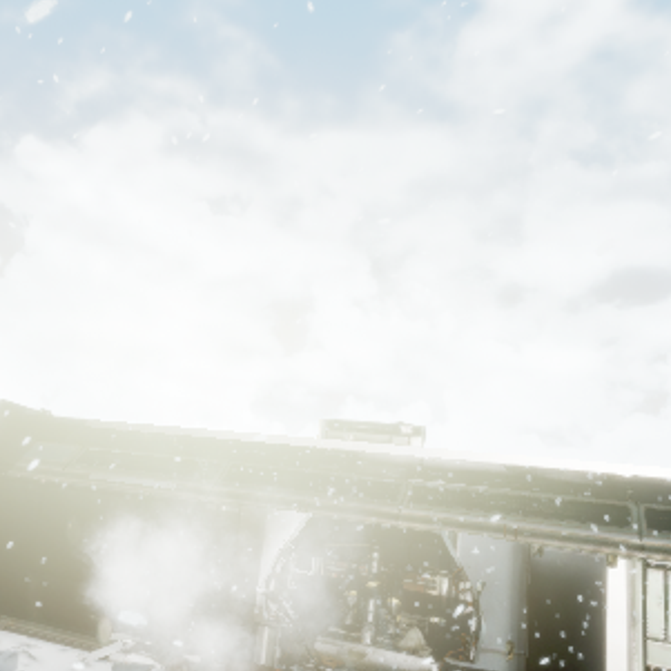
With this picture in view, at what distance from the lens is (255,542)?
40.6ft

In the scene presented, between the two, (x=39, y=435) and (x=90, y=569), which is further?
(x=39, y=435)

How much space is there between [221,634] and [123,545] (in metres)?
2.53

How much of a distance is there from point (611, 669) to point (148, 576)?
762 cm

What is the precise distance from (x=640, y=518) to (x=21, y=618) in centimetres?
1109

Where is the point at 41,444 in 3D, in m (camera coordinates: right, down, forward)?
(-6.93, 2.64, 15.62)

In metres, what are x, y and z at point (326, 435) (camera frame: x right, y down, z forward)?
(-0.41, 2.74, 19.00)

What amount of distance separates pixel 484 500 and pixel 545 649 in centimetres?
605

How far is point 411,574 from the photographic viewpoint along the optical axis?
20.1 m

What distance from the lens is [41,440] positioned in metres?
16.9

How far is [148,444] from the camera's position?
1644cm

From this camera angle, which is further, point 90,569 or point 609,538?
point 90,569

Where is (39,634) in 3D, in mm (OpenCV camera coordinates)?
(-5534, 5620, 12324)

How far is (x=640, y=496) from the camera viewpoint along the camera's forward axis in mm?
13798

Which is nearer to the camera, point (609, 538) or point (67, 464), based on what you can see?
point (609, 538)

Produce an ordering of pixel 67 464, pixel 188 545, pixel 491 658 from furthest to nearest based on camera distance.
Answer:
pixel 67 464 > pixel 188 545 > pixel 491 658

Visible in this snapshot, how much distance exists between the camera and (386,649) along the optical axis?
17.9 metres

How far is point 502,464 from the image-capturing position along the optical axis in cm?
1499

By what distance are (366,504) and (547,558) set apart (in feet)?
9.80

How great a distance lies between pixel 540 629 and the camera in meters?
11.5

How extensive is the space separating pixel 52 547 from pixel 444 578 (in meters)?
10.7

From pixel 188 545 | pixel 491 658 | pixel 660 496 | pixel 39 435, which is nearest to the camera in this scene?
pixel 491 658

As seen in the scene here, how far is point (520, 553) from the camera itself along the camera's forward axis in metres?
11.7
